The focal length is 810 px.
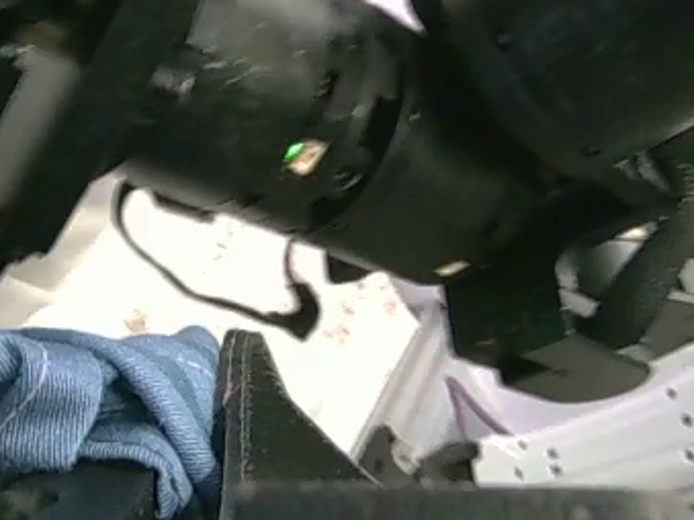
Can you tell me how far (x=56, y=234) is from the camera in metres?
0.13

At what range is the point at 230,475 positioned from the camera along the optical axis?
0.263 ft

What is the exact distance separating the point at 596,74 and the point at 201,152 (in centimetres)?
7.3

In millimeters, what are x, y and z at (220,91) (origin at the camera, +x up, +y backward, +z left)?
(30, -139, 22)

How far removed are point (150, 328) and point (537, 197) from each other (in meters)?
0.40

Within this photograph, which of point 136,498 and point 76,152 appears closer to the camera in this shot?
point 136,498

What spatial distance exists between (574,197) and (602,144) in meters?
0.03

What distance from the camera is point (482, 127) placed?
0.592ft

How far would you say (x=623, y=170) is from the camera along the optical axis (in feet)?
0.58

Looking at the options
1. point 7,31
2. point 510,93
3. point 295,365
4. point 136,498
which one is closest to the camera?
point 136,498

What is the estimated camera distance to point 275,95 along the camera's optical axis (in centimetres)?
14.5

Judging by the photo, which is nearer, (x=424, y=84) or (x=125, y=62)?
(x=125, y=62)

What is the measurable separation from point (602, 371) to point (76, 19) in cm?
15.6

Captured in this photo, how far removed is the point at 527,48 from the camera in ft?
0.50

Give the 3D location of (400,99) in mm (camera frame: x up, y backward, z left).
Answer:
(32, -164, -10)

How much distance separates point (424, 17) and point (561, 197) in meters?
0.06

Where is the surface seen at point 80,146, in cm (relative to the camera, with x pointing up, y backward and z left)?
(1.8, -12.6, 4.3)

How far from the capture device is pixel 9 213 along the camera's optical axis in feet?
0.42

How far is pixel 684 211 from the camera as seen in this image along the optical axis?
0.20m

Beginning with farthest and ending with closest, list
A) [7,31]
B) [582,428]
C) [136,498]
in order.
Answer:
[582,428]
[7,31]
[136,498]

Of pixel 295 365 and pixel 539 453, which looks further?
pixel 295 365

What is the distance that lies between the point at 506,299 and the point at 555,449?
35.1 cm

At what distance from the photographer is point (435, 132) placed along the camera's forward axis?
0.563 ft
